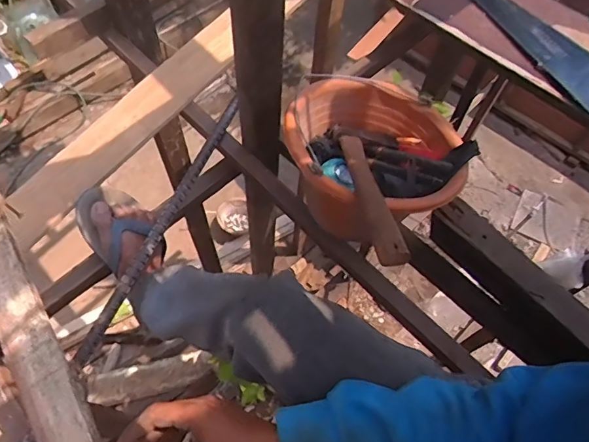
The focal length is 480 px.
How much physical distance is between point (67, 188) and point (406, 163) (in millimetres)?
567

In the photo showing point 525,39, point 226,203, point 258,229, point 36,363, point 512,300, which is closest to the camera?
point 36,363

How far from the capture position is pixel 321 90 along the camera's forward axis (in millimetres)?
717

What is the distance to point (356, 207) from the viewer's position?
0.58 metres

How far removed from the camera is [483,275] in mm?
689

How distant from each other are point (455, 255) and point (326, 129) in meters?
0.28

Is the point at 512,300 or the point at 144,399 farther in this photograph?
the point at 144,399

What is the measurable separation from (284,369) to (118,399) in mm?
2017

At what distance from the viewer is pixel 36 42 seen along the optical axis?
86.7 centimetres

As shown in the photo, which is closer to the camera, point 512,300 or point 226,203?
point 512,300

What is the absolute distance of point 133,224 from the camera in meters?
0.77

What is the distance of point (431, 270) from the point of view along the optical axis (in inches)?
29.70

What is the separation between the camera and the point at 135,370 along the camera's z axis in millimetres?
2242

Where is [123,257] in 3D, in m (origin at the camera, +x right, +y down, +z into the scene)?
(-0.270, 0.057, 0.761)

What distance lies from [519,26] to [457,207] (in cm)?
41.4

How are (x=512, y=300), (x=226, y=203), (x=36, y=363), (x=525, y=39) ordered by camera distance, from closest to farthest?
(x=36, y=363) < (x=512, y=300) < (x=525, y=39) < (x=226, y=203)

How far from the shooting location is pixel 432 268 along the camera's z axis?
75.4cm

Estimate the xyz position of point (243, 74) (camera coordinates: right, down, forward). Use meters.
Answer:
(-0.073, -0.210, 0.684)

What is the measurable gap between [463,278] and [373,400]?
0.35 m

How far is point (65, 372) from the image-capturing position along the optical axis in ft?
1.67

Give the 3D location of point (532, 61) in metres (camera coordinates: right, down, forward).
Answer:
(0.413, -0.276, 0.818)

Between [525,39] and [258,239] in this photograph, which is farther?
[258,239]

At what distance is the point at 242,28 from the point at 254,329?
374mm
